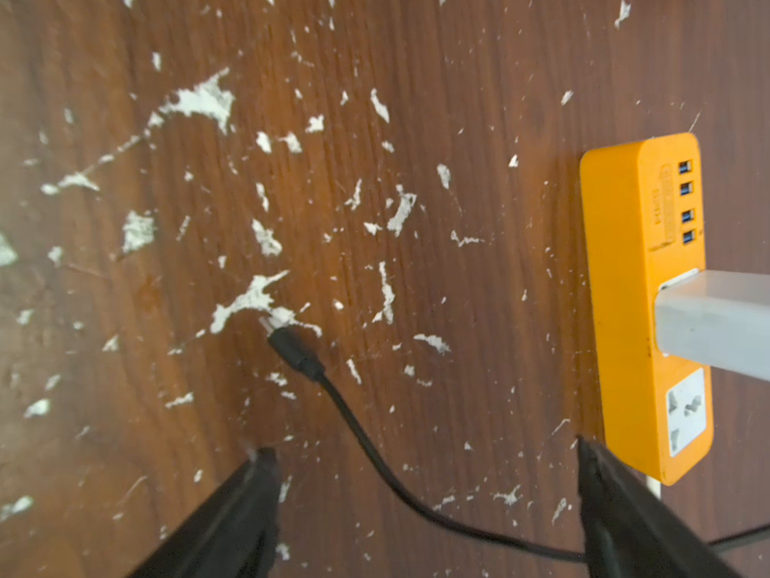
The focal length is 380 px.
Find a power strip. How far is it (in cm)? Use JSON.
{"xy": [641, 180], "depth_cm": 16.8}
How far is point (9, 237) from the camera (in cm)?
9.7
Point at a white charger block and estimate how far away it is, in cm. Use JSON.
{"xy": [739, 322], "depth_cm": 14.8}
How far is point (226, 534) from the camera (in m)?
0.07
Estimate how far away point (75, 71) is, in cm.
10.2
